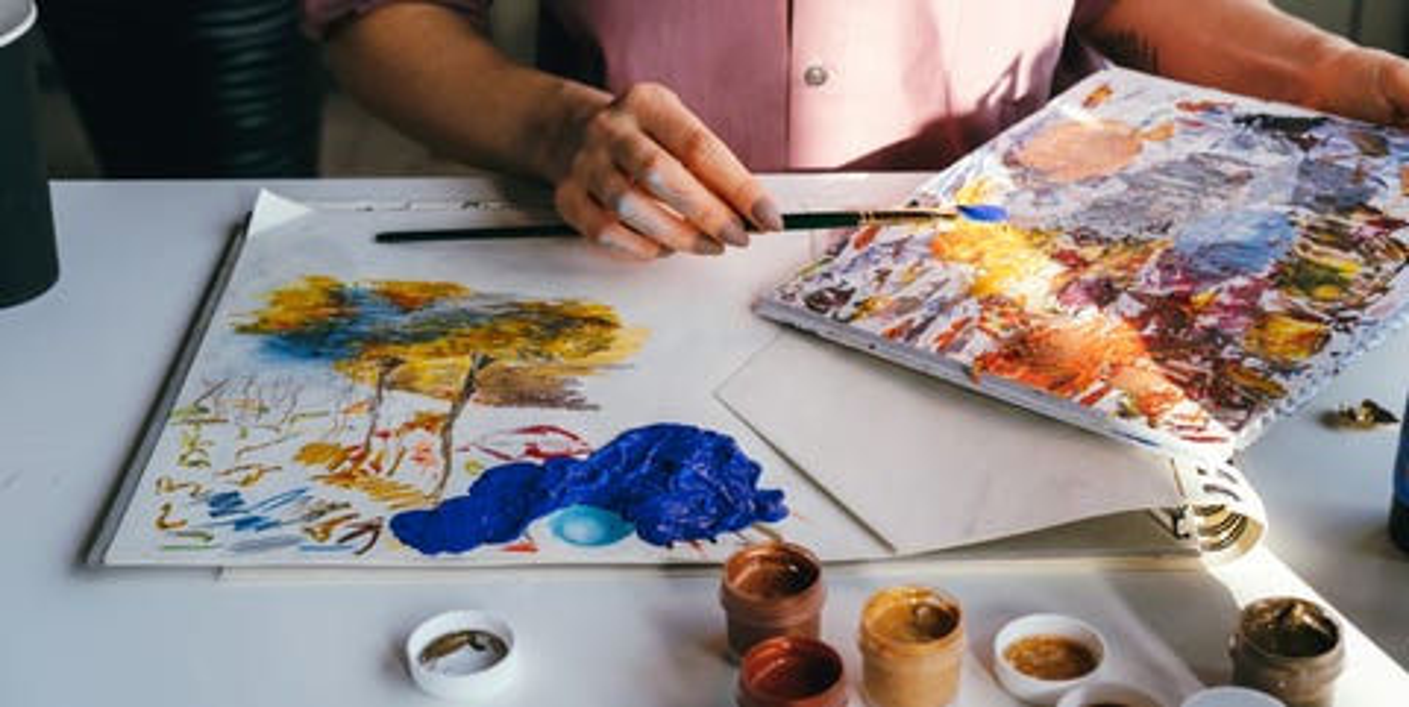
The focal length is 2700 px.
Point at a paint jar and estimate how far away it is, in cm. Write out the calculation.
Pixel: (770, 594)
Edge pixels: (729, 629), (817, 561)
Apparent size = sqrt((817 - 729)**2 + (629 - 561)**2) = 111 px
Actual size ~ 3.5 cm
Depth = focal length * actual size / apparent size = 2700 * 3.5 / 111 = 85.1 cm
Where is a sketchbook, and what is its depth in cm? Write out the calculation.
Pixel: (594, 418)
Edge pixels: (171, 374), (1254, 497)
Apparent size = sqrt((1254 - 171)**2 + (497 - 374)**2) = 1090 px
Actual size ~ 38.5 cm
Depth = focal length * actual size / apparent size = 2700 * 38.5 / 1090 = 95.4 cm
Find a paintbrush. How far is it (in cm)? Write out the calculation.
Pixel: (791, 224)
Edge pixels: (374, 236), (1002, 212)
Apparent size = sqrt((1002 - 374)**2 + (236 - 212)**2) = 628 px
Actual size ~ 25.2 cm
Depth = focal length * actual size / apparent size = 2700 * 25.2 / 628 = 108.3 cm
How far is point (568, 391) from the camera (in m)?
0.983
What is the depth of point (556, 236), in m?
1.111
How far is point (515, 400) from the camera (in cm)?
97.8
